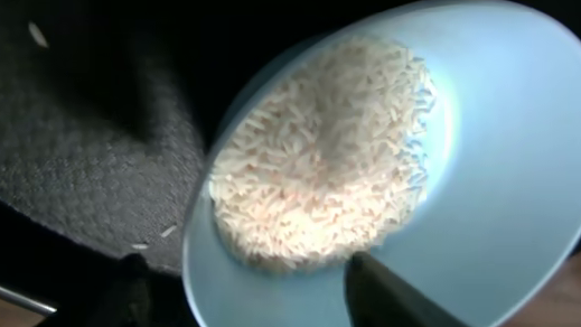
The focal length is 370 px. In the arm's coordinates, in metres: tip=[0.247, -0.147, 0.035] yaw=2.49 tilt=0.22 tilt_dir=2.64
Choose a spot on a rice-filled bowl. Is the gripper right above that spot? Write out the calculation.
Rice-filled bowl: at (514, 142)
Where the gripper would land: (226, 208)
Offset right in the image ≈ 0.093 m
Offset up in the image ≈ 0.022 m
Image right, in the arm's axes = (cos(yaw), sin(yaw)) = (cos(2.49), sin(2.49)) = (-0.795, 0.606)
Image up, in the arm's axes = (-sin(yaw), cos(yaw)) = (-0.606, -0.795)
Move = offset right * image right + offset up * image up = 0.093 * (-0.795, 0.606) + 0.022 * (-0.606, -0.795) = (-0.087, 0.039) m
New position = tip + move = (0.247, -0.147) + (-0.087, 0.039) = (0.160, -0.108) m
Length of the move = sqrt((-0.087)^2 + 0.039^2) = 0.095 m
Lined up (within 0.02 m)? 0.095 >= 0.02, so no
